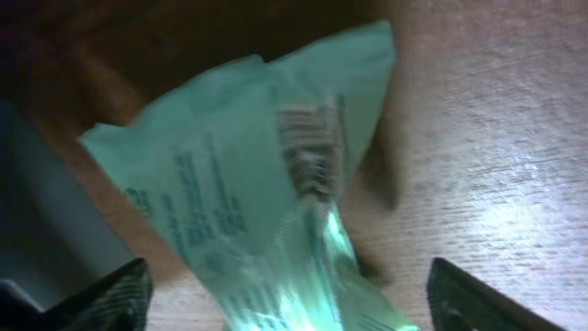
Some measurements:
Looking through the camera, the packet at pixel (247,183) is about 0.07 m away.
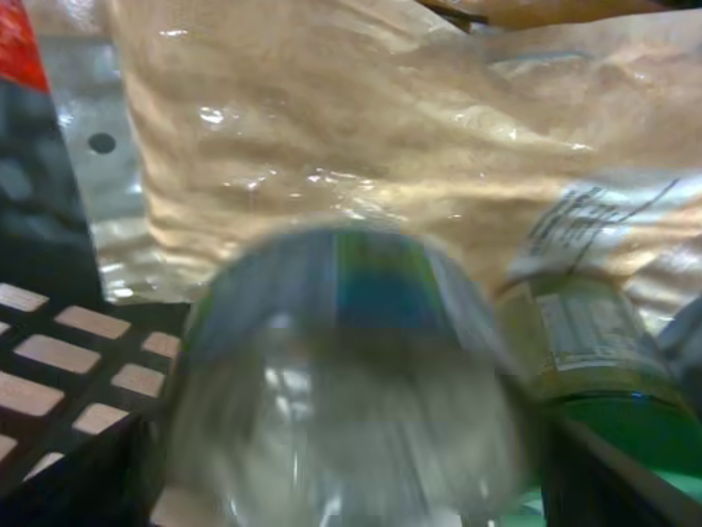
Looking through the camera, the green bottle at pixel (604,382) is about 0.14 m away.
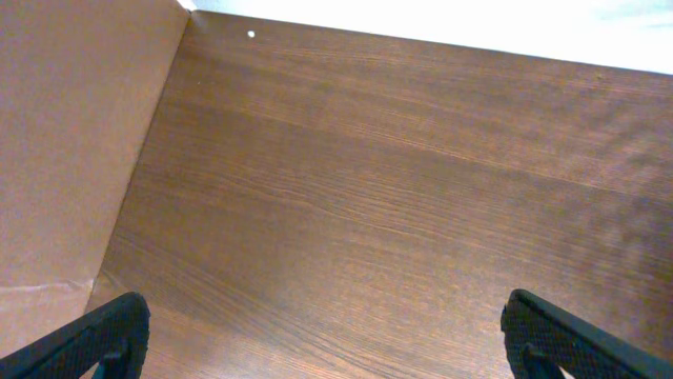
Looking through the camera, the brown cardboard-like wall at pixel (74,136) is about 0.39 m away.
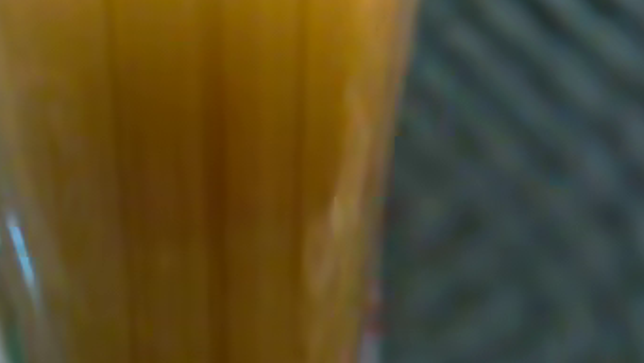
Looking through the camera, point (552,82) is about 0.31 m away.
